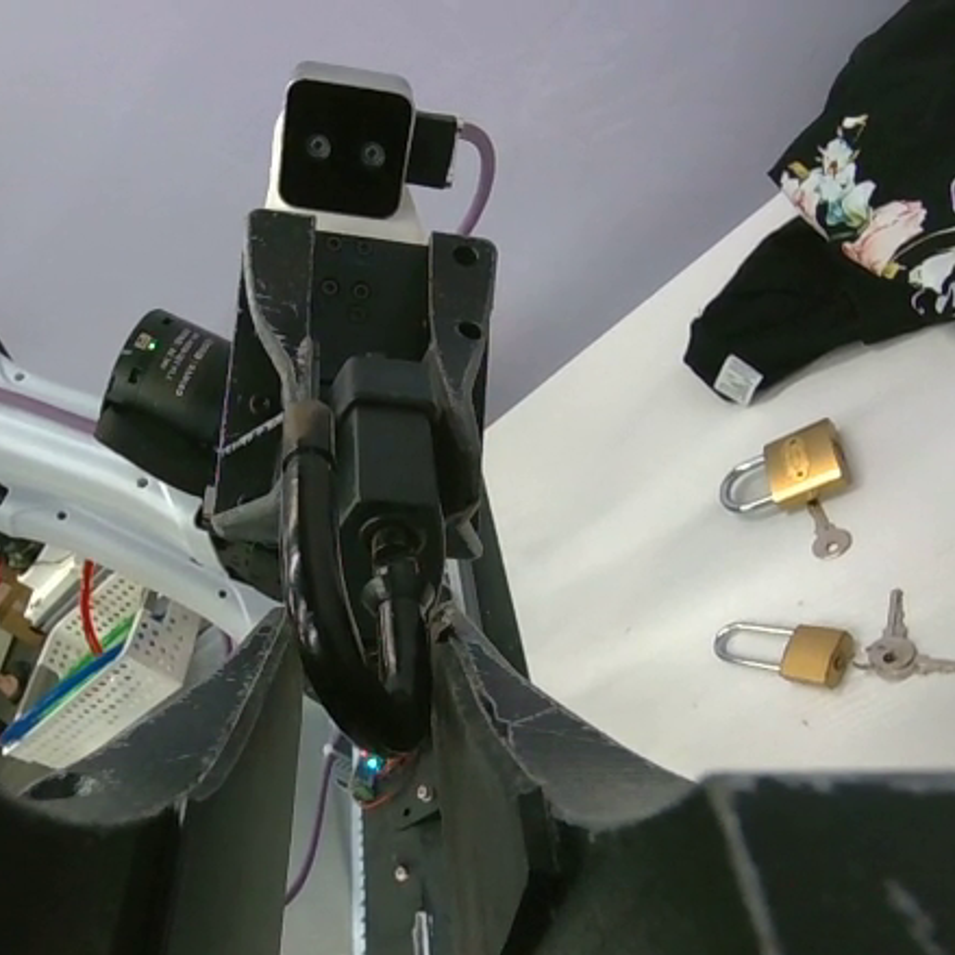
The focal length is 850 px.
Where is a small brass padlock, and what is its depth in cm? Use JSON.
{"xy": [819, 653], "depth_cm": 41.6}
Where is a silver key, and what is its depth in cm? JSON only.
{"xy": [834, 542], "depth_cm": 45.9}
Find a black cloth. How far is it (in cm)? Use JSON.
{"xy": [929, 175], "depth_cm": 46.6}
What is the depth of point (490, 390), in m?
0.84
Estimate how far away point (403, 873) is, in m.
0.55
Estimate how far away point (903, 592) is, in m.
0.41
